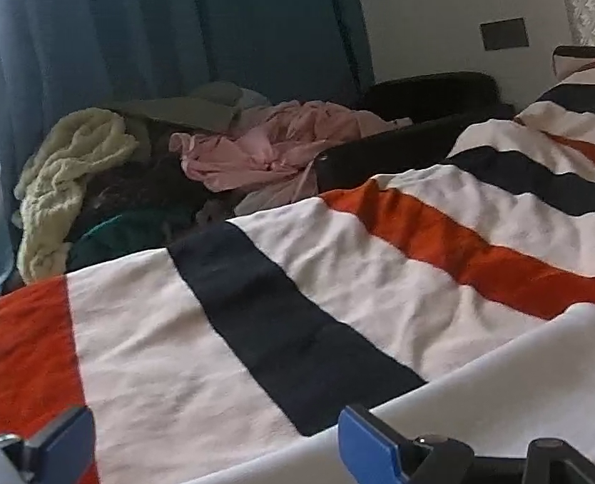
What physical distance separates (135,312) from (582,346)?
1.184ft

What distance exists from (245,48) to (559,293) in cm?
153.9

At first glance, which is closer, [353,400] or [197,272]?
[353,400]

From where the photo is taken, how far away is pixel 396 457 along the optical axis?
0.318ft

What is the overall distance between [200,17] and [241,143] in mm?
607

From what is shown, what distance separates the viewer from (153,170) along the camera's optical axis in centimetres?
124.1

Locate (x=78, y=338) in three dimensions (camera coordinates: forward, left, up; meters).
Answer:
(0.421, 0.186, -0.081)

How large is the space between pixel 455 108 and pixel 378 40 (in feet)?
1.60

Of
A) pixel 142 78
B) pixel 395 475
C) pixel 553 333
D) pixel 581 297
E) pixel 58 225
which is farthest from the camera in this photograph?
pixel 142 78

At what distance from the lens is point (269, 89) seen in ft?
5.76

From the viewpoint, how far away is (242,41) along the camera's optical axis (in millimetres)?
1688

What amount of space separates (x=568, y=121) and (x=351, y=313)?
0.62 m

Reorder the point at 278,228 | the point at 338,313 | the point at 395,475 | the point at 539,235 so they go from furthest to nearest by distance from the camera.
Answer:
the point at 278,228 → the point at 539,235 → the point at 338,313 → the point at 395,475

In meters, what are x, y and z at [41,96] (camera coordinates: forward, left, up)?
(1.381, 0.726, 0.442)

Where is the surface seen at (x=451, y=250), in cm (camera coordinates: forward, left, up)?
(46.8, -14.0, -0.5)

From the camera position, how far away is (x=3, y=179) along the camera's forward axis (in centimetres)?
133.1

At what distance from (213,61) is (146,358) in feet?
4.76

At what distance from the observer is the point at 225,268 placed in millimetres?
505

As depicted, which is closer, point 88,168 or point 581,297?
point 581,297

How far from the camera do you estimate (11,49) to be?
4.280ft

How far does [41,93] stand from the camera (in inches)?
54.27

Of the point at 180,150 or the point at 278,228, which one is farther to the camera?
the point at 180,150

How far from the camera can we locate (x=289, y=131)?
4.296 feet
